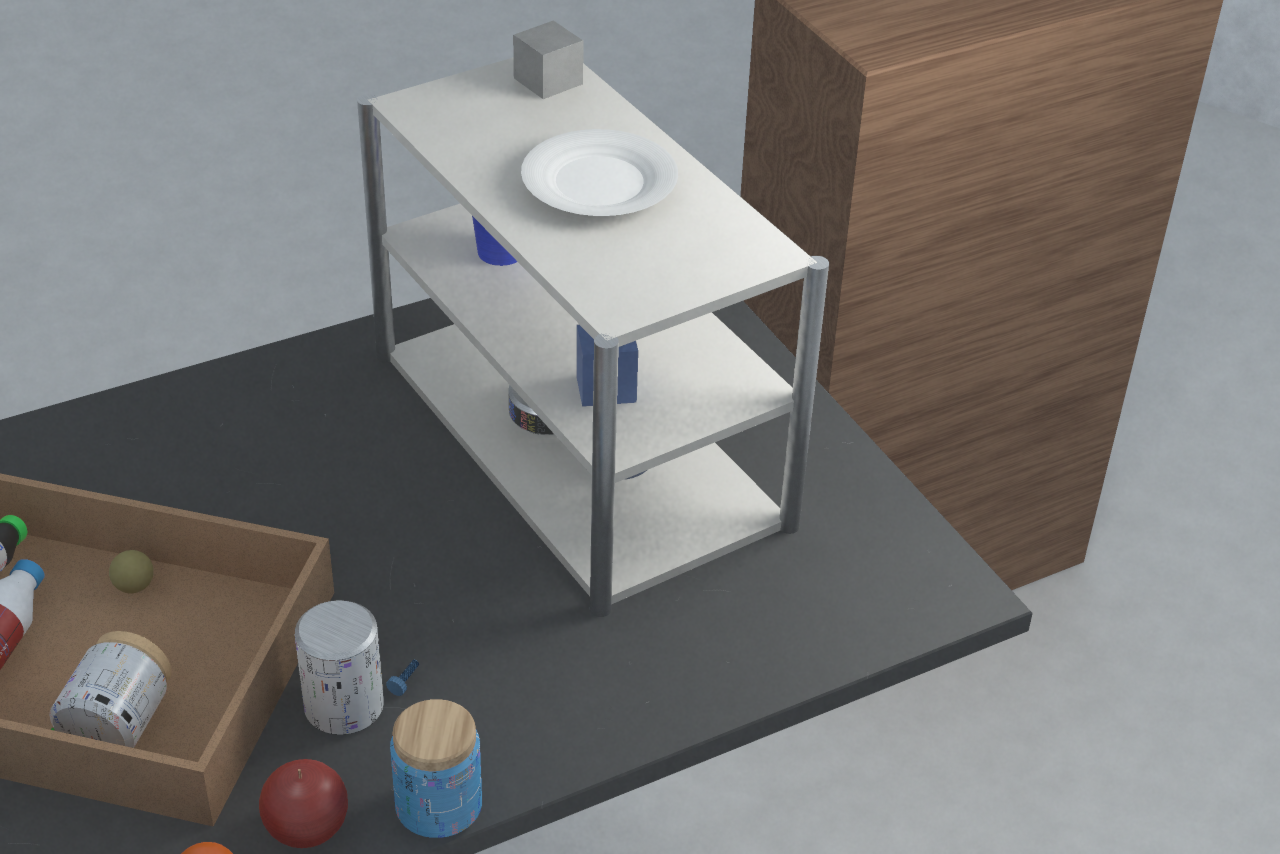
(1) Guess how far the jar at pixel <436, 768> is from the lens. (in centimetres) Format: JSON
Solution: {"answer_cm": 166}
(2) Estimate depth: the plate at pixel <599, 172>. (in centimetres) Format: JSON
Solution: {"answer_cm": 191}
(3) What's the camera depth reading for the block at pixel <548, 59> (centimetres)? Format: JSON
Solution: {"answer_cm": 199}
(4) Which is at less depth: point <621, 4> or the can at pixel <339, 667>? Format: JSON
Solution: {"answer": "can at pixel <339, 667>"}
